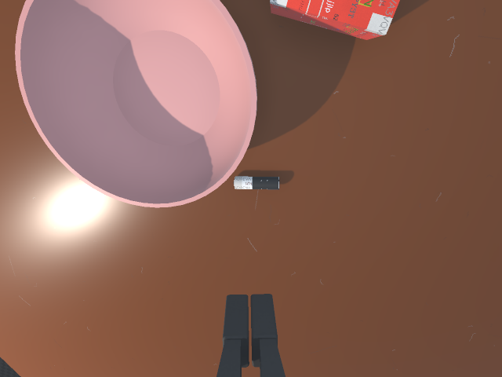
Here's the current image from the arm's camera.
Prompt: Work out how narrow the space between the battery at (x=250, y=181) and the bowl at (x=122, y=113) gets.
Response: 3.2 cm.

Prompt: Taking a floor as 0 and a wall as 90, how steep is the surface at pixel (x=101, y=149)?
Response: 58°.

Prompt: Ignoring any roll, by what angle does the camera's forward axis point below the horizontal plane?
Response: 65°.

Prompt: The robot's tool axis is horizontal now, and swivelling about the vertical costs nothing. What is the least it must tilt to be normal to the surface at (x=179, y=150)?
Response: 53°.

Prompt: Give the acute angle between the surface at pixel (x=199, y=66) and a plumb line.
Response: 90°.

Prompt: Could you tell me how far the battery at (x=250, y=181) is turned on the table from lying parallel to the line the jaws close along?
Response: 1°.

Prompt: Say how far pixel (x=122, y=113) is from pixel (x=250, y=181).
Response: 15.4 cm.

